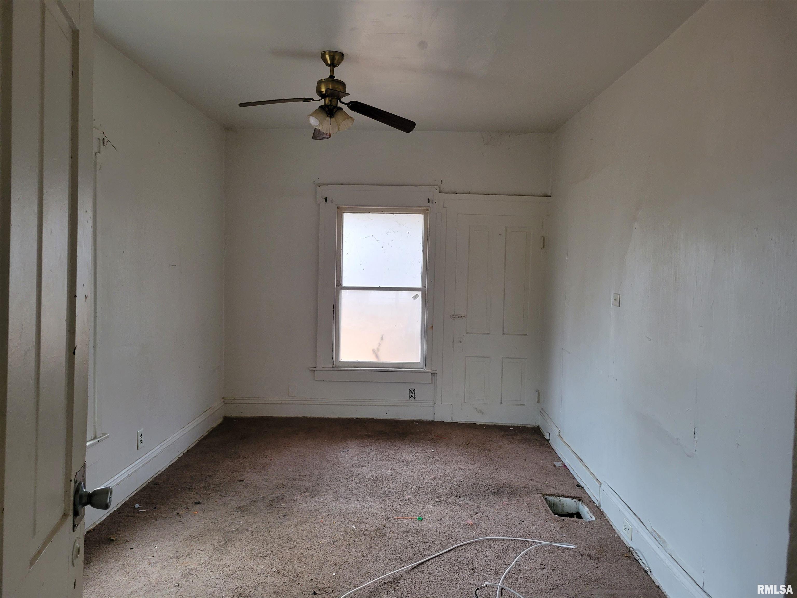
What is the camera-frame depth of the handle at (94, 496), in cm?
132.1
